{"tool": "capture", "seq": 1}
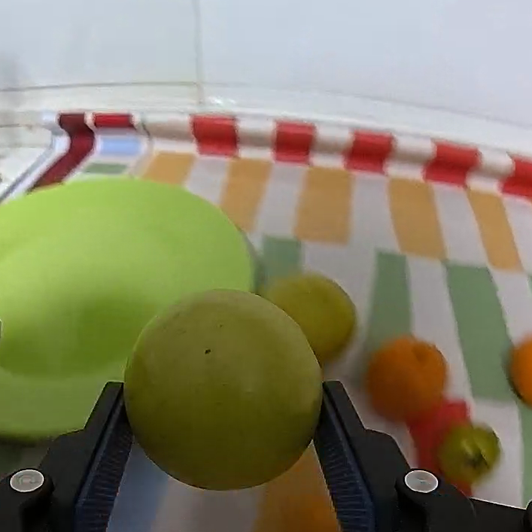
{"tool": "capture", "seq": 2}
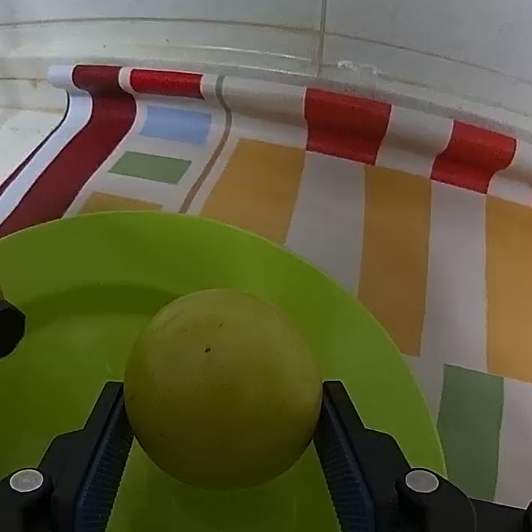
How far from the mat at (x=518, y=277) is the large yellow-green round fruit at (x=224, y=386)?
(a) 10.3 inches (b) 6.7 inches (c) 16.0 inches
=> b
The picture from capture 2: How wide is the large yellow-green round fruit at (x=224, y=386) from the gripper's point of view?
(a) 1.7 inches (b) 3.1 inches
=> a
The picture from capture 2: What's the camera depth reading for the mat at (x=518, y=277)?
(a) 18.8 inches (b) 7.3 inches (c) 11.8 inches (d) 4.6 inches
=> b
